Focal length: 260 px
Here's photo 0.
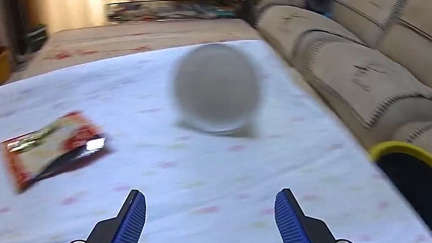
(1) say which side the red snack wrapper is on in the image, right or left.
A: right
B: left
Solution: B
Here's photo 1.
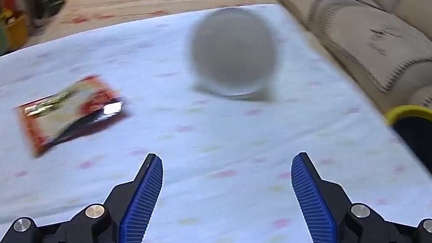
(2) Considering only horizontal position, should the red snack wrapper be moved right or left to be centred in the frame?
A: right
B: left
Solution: A
